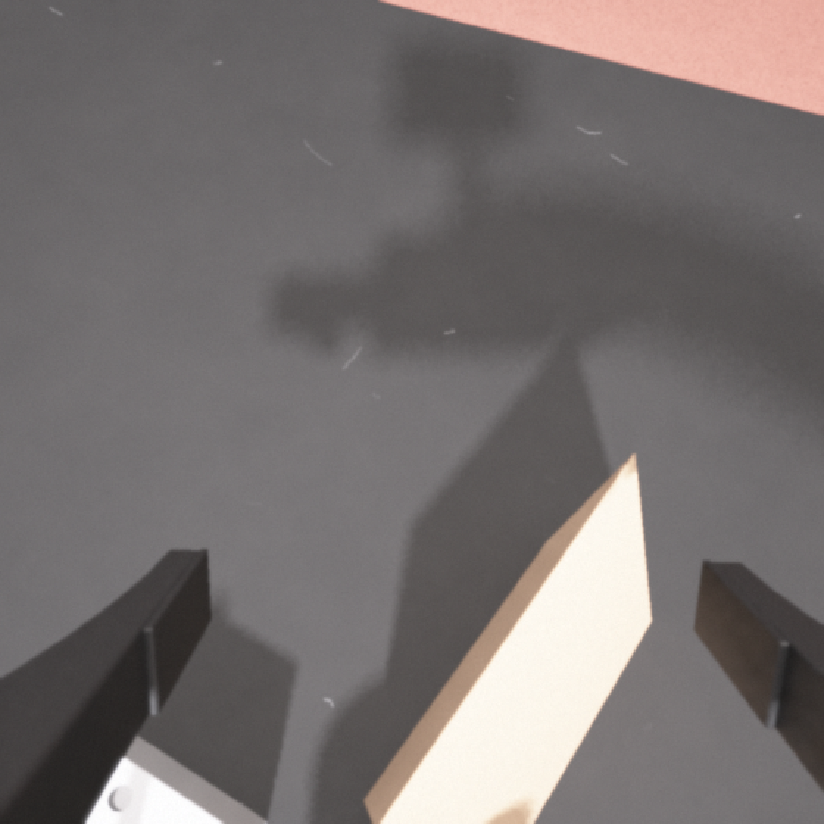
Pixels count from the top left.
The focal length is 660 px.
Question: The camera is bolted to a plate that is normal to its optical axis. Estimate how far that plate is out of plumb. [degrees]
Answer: roughly 63°

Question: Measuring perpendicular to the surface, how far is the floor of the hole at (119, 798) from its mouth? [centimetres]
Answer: roughly 0.7 cm

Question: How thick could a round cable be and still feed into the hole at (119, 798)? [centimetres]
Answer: roughly 0.7 cm

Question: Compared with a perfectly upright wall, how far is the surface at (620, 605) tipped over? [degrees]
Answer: roughly 28°

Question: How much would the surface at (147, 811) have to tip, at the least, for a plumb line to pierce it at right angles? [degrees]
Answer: roughly 0°

